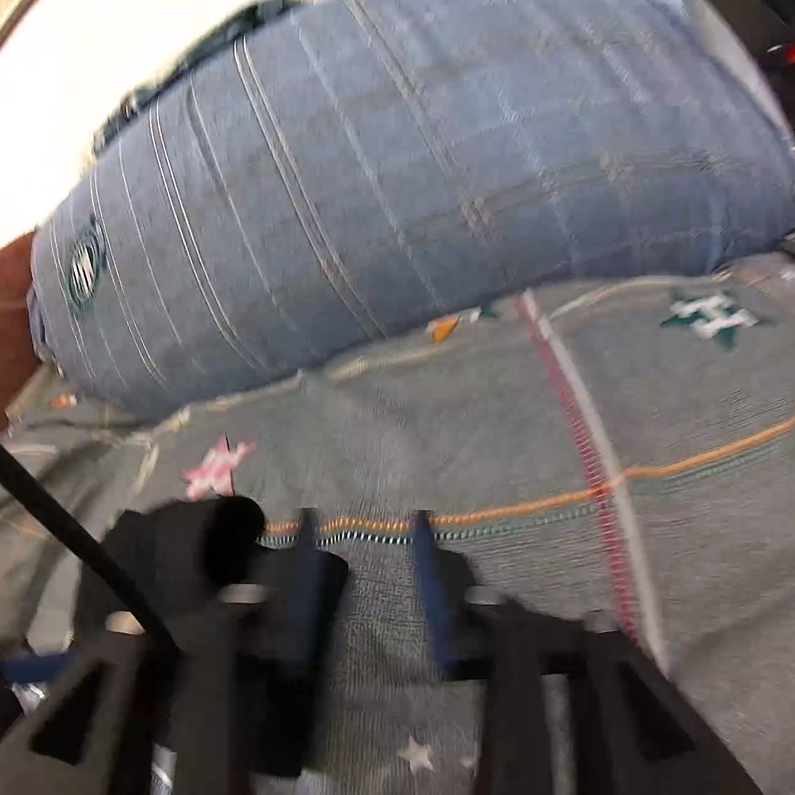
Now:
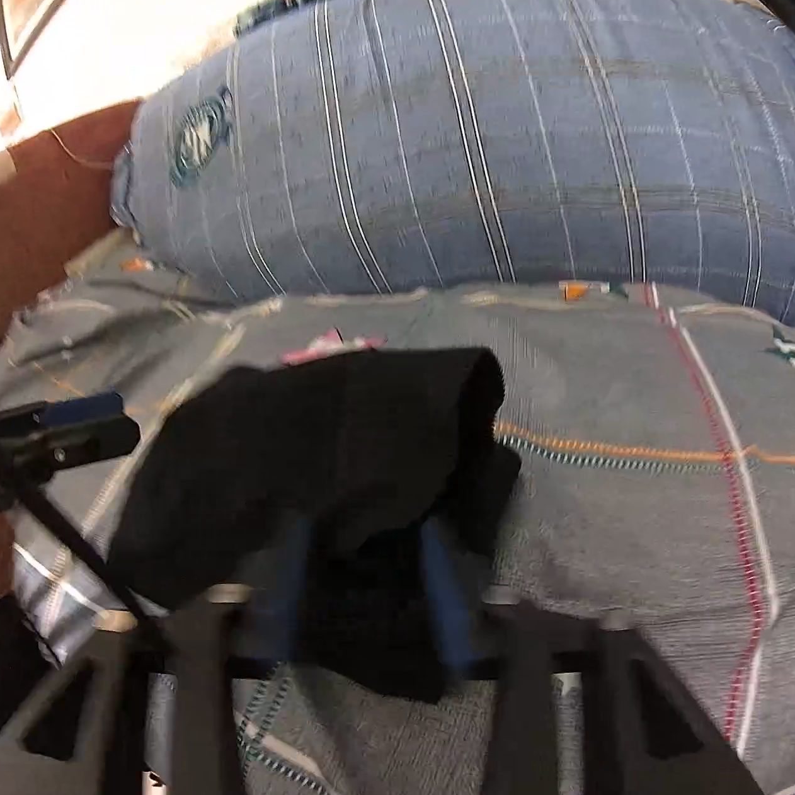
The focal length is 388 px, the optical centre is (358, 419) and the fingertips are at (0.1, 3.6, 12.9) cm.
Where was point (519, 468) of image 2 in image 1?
[351, 565]
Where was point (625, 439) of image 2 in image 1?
[475, 502]
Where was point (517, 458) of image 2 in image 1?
[350, 554]
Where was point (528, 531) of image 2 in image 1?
[357, 625]
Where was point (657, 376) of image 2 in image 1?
[521, 409]
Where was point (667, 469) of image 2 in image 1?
[521, 527]
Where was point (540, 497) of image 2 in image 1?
[371, 589]
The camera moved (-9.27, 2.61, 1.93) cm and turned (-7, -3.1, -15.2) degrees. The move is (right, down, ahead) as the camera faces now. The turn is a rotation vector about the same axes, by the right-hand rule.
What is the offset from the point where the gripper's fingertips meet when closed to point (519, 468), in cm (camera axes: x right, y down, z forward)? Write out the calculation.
Match in image 1: (351, 565)
Lens distortion: too large to triangulate
Estimated depth ≈ 18.2 cm
Right of the camera ≈ 8.1 cm
Down from the camera ≈ 2.5 cm
Offset = (right, down, depth) - fingertips = (8.1, 2.5, 18.2) - (0.1, 3.6, 12.9) = (8.0, -1.1, 5.3) cm
Would the fingertips close on that exact spot? no
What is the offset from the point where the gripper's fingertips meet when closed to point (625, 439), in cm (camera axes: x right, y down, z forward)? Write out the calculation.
Match in image 1: (475, 502)
Lens distortion: too large to triangulate
Estimated depth ≈ 18.7 cm
Right of the camera ≈ 15.6 cm
Down from the camera ≈ 1.2 cm
Offset = (right, down, depth) - fingertips = (15.6, 1.2, 18.7) - (0.1, 3.6, 12.9) = (15.5, -2.4, 5.8) cm
Would the fingertips close on that exact spot? no
